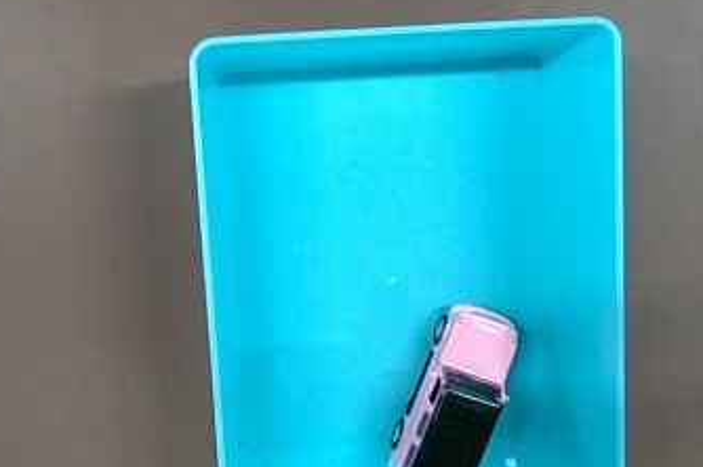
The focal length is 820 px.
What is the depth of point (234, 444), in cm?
51.0
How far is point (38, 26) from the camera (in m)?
0.530
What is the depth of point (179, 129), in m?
0.539
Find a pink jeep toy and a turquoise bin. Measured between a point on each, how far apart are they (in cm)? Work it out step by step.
Pink jeep toy: pixel (438, 440), depth ~ 51.1 cm
Turquoise bin: pixel (396, 175), depth ~ 54.7 cm
Gap in the image plane ~ 17.1 cm
Depth gap = 54.7 - 51.1 = 3.6 cm
Total distance = sqrt(gap in the image plane**2 + depth gap**2) = sqrt(17.1**2 + 3.6**2) = 17.5 cm
